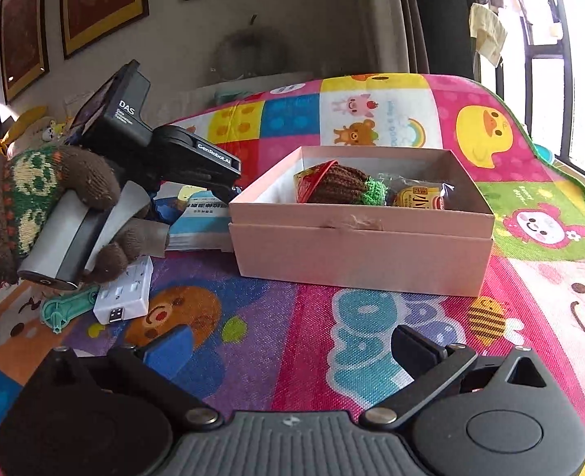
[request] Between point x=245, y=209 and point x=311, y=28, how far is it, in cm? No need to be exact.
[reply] 122 centimeters
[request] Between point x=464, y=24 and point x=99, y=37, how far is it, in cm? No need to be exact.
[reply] 179 centimeters
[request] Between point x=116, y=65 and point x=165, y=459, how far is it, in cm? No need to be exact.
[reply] 184 centimeters
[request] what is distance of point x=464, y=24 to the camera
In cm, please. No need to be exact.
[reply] 74 centimeters
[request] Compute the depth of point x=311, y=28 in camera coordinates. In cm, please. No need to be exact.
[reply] 107 centimeters
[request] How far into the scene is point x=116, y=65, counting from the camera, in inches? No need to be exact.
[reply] 50 inches
